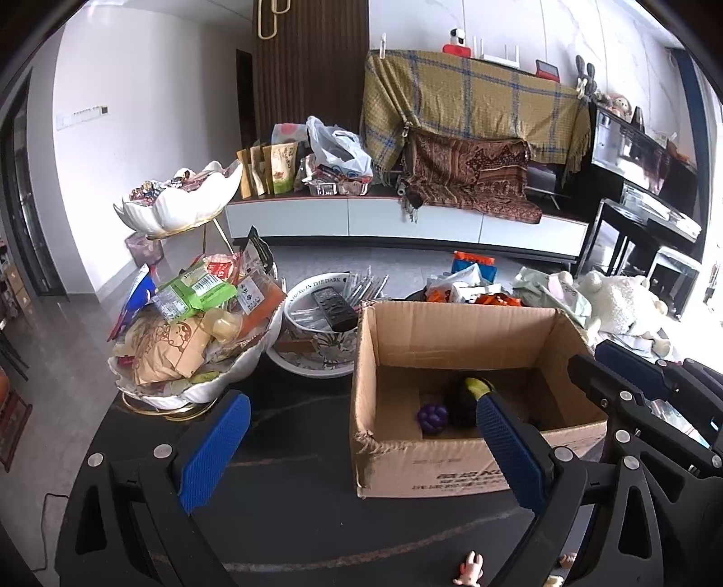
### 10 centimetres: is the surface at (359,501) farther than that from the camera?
Yes.

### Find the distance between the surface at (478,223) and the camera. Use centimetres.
Roughly 121.5 centimetres.

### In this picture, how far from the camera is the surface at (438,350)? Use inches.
It's 11.3 inches away.

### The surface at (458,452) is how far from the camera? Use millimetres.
Roughly 160 millimetres.

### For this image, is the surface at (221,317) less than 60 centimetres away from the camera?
Yes.

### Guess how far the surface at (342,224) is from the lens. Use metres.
Roughly 1.296 metres from the viewpoint.

